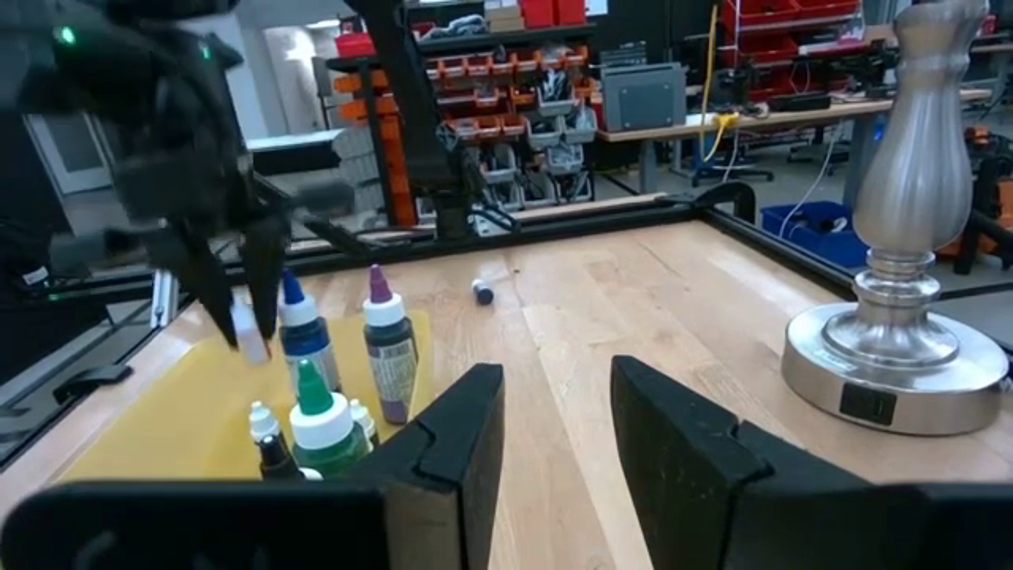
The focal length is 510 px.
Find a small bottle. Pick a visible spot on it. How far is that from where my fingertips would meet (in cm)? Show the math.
Where the fingertips would meet: at (559, 374), depth ≈ 10.9 cm
Small bottle: at (391, 349), depth ≈ 35.6 cm
Ahead = object depth − fingertip depth = 35.6 − 10.9 = 24.7 cm
Right of the fingertips ≈ -9.3 cm
Down from the fingertips ≈ 2.4 cm
Distance = √(ahead² + right² + down²) = √(24.7² + (-9.3)² + 2.4²) = 26.5 cm
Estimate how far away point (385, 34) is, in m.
0.565
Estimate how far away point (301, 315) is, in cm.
36.5
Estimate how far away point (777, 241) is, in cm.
60.6
